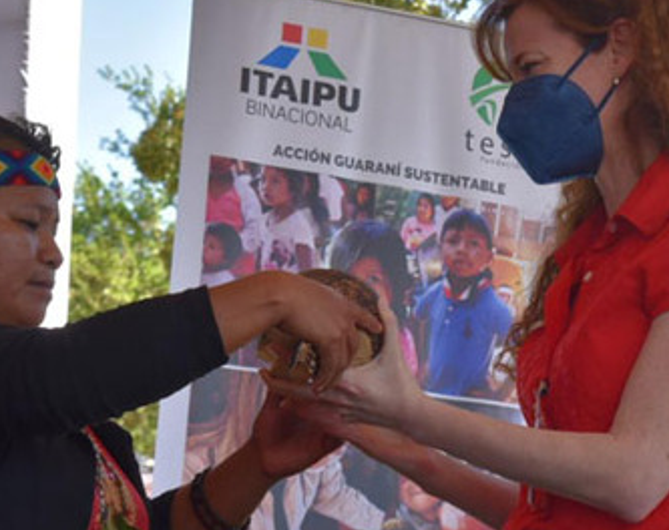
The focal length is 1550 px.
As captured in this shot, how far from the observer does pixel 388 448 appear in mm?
2427

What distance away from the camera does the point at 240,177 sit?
4.63 metres

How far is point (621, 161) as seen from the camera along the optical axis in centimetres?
226

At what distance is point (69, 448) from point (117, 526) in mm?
229

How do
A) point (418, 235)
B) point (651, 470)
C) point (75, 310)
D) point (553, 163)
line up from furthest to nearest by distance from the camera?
point (75, 310), point (418, 235), point (553, 163), point (651, 470)

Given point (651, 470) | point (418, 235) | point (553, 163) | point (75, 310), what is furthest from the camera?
point (75, 310)

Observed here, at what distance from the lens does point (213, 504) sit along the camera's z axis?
99.4 inches

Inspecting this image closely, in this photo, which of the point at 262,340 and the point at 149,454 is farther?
the point at 149,454

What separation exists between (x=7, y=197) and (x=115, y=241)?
2798 cm

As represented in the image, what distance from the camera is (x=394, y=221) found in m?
4.80

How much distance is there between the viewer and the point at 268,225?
4648 millimetres

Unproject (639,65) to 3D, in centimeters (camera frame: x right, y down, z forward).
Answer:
(43, -28, 220)

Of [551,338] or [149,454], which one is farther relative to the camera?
[149,454]

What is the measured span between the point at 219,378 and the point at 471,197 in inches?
39.9

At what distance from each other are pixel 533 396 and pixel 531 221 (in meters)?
2.78

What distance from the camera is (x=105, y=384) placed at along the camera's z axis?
181 centimetres

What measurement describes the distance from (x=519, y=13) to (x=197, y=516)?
0.95 meters

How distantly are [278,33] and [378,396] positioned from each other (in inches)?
113

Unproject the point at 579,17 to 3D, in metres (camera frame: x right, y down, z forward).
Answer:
(0.35, -0.36, 2.23)

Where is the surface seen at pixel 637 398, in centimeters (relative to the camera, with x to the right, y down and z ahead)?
(38, 17, 195)

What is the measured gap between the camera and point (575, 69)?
7.29 feet

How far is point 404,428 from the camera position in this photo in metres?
2.02

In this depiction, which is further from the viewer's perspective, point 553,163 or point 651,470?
point 553,163
